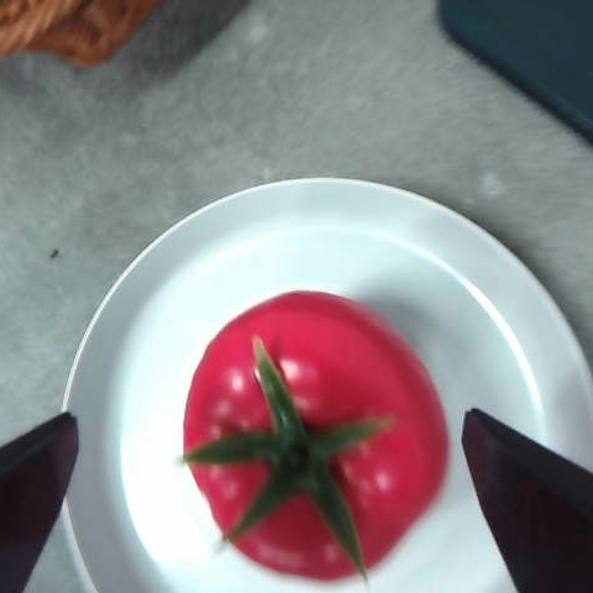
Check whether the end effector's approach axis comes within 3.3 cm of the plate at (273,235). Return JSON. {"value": true}
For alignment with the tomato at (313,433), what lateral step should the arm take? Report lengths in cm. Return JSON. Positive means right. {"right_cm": 1.0}
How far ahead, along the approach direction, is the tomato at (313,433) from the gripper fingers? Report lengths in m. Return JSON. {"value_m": 0.017}
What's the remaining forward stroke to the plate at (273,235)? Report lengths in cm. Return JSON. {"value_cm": 11.0}
